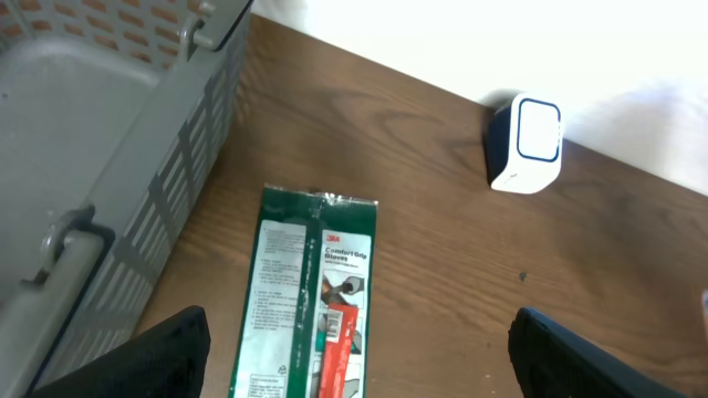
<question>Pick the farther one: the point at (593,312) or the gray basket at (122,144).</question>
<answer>the point at (593,312)</answer>
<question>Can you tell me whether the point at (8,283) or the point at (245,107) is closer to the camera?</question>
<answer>the point at (8,283)</answer>
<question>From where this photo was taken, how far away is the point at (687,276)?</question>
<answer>588 mm</answer>
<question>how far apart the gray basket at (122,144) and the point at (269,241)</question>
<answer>217 mm</answer>
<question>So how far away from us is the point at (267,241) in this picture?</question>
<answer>403 mm</answer>
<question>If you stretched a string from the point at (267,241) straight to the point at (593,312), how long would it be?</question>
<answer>464 mm</answer>
